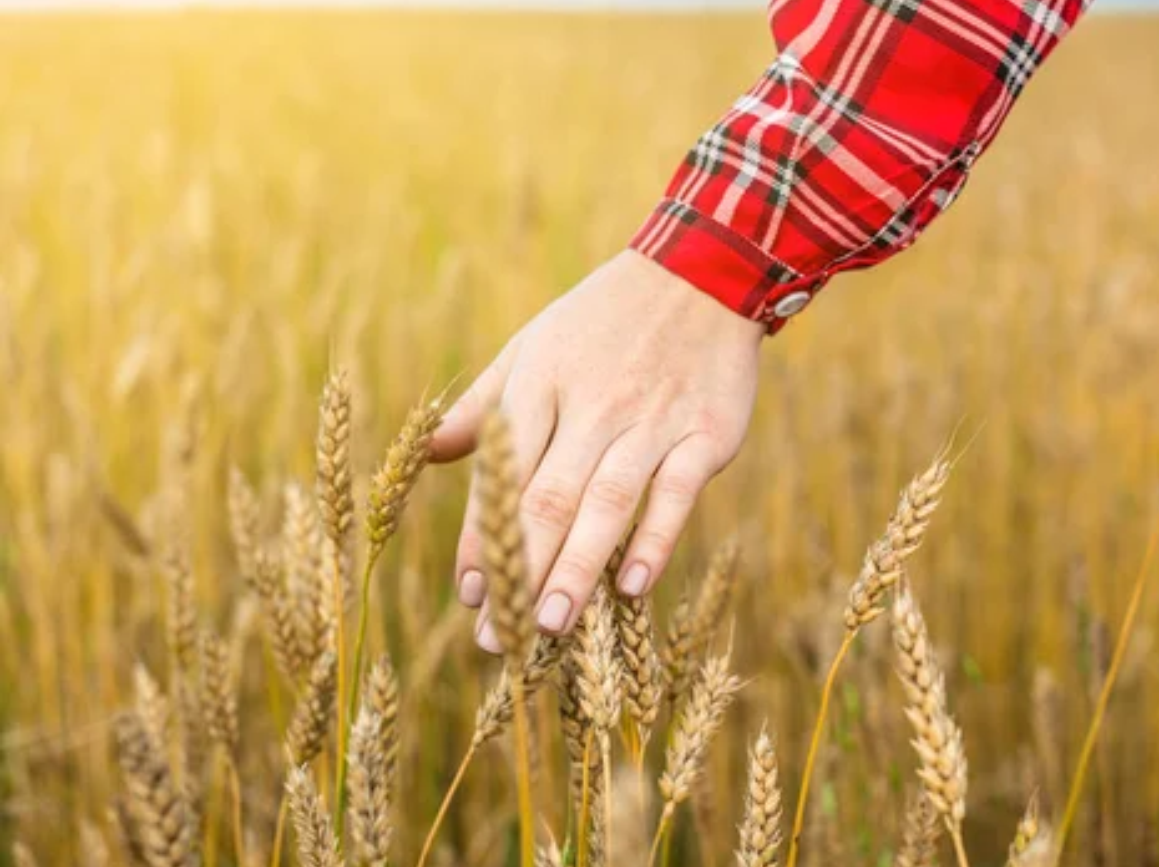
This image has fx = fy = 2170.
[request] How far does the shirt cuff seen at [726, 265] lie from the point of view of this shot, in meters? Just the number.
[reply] 1.016
